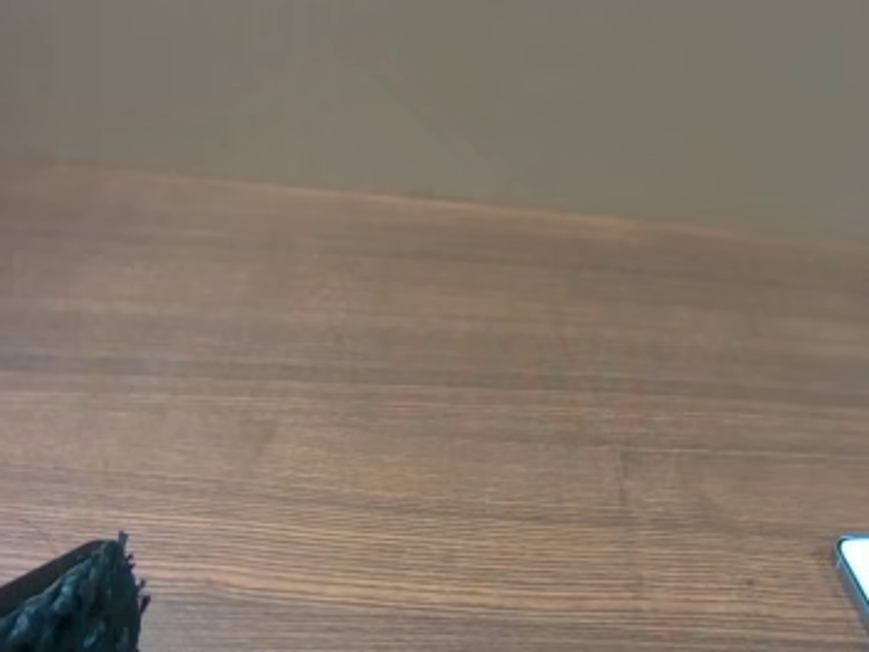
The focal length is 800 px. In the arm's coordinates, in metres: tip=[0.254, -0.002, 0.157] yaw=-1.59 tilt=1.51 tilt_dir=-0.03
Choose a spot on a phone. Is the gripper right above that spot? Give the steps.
Phone: at (862, 551)
Spot straight below the gripper: below the picture
Gap right in the picture ≈ 0.163 m
Gap up in the picture ≈ 0.176 m
Picture right, in the arm's axes = (cos(yaw), sin(yaw)) = (cos(-1.59), sin(-1.59)) = (-0.019, -1.000)
Picture up, in the arm's axes = (-sin(yaw), cos(yaw)) = (1.000, -0.019)
Move = gap right × picture right + gap up × picture up = 0.163 × (-0.019, -1.000) + 0.176 × (1.000, -0.019) = (0.173, -0.166) m
Target = tip + move = (0.254, -0.002) + (0.173, -0.166) = (0.427, -0.168) m
Length of the move = √(0.173² + (-0.166)²) = 0.240 m
Lined up (within 0.02 m)? 0.240 ≥ 0.02, so no
